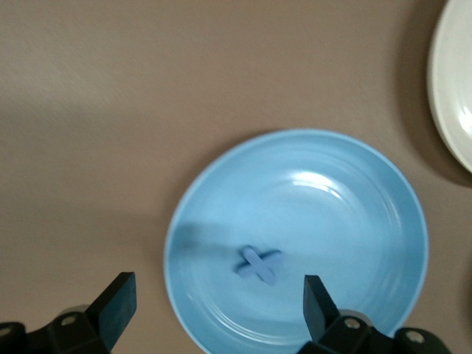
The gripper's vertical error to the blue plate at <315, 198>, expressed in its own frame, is 4.2 cm up.
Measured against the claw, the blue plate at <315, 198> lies right.
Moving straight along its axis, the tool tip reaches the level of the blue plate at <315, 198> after 6.5 cm.
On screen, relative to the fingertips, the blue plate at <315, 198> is higher.
